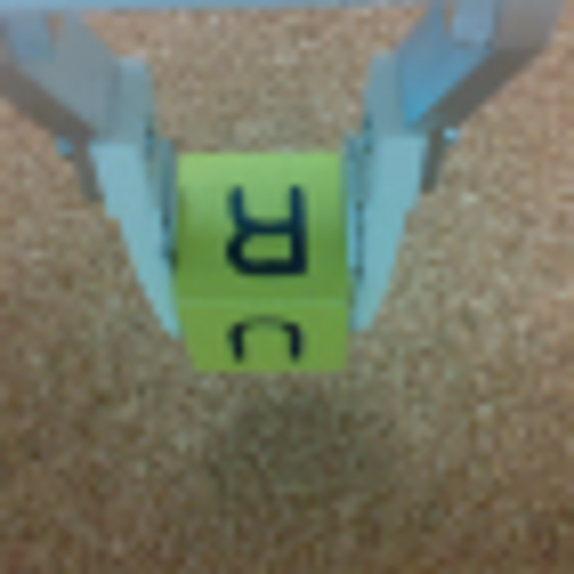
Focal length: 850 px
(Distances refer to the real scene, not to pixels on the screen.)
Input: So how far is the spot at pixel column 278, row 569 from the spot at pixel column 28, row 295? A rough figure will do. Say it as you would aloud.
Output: eleven centimetres
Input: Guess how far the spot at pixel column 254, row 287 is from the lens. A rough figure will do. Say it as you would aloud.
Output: seventeen centimetres
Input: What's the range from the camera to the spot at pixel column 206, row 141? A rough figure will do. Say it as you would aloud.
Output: twenty-nine centimetres
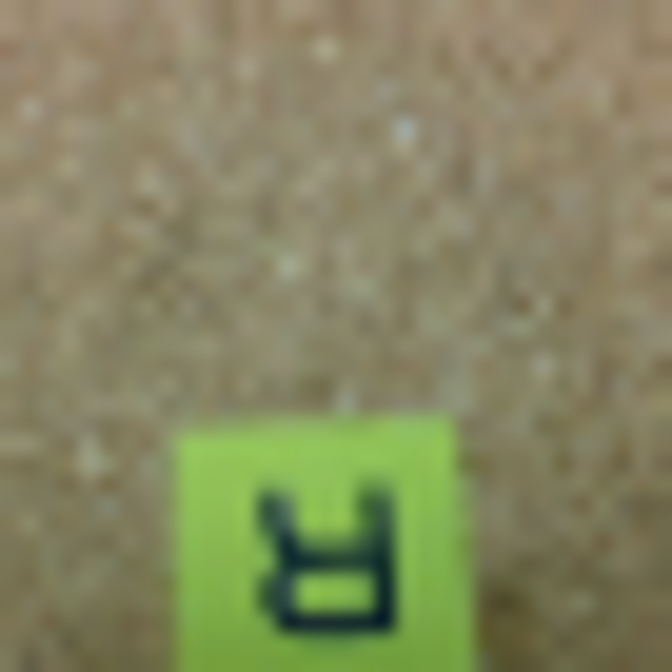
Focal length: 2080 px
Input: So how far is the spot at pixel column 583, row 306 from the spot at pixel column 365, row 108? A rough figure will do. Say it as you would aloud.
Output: five centimetres
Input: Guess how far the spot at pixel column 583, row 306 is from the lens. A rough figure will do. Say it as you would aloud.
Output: thirty-one centimetres
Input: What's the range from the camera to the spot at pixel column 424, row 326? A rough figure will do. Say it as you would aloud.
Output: thirty centimetres
